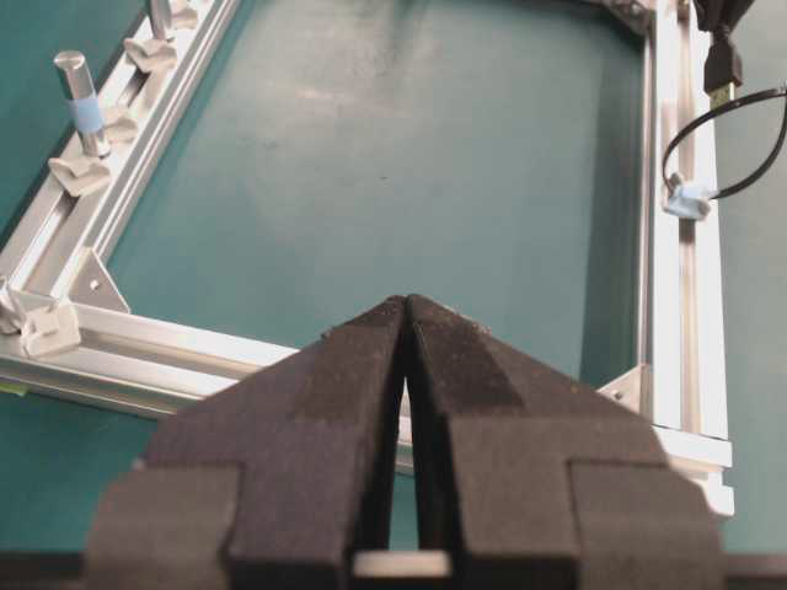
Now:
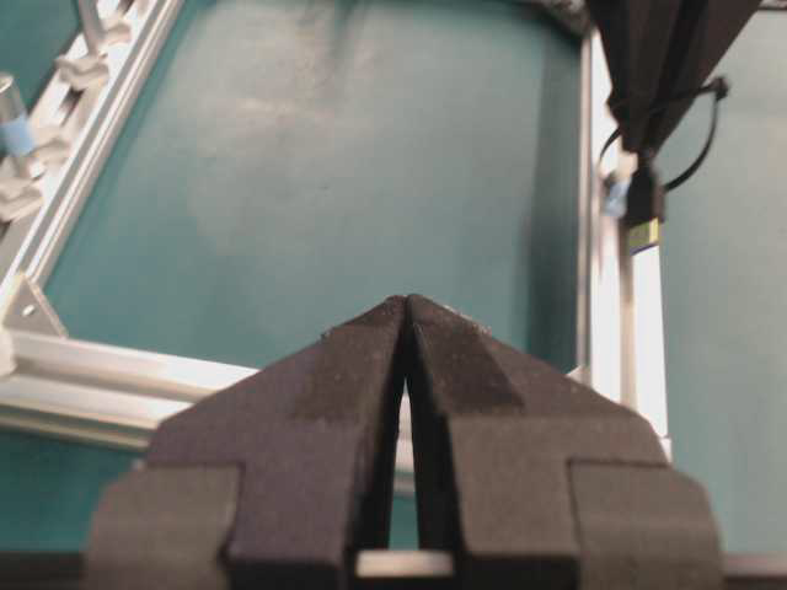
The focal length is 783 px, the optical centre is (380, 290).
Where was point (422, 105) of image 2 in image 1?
[481, 100]
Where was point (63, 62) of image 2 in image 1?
[131, 43]
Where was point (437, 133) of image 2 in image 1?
[496, 129]
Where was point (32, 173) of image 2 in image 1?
[100, 151]
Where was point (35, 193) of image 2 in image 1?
[102, 170]
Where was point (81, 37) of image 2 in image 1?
[148, 20]
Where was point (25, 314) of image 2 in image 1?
[92, 286]
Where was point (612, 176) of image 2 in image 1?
[676, 176]
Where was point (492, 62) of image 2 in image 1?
[552, 60]
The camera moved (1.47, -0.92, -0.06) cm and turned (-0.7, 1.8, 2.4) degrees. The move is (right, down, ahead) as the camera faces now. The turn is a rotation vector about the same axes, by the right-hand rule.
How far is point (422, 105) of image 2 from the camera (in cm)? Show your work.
Match in image 1: (481, 100)
Lens distortion: small
With the camera's turn undone = (481, 100) rotated by (0.7, -1.8, -2.4) degrees = (448, 87)
Shift in x = 448 - 422 = 26 px
Pixels from centre = 448 - 380 = 68 px
Depth = (focal length * move right - pixels from centre * move ahead) / shift = (783 * 1.47 - 68 * (-0.06)) / 26 = (1151.01 - (-4.08)) / 26 = 1155.09 / 26 = 44.4 cm
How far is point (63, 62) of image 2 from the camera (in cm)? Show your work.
Match in image 1: (131, 43)
Lens distortion: small
With the camera's turn undone = (131, 43) rotated by (0.7, -1.8, -2.4) degrees = (92, 41)
Shift in x = 92 - 63 = 29 px
Pixels from centre = 92 - 380 = -288 px
Depth = (focal length * move right - pixels from centre * move ahead) / shift = (783 * 1.47 - (-288) * (-0.06)) / 29 = (1151.01 - 17.28) / 29 = 1133.73 / 29 = 39.1 cm
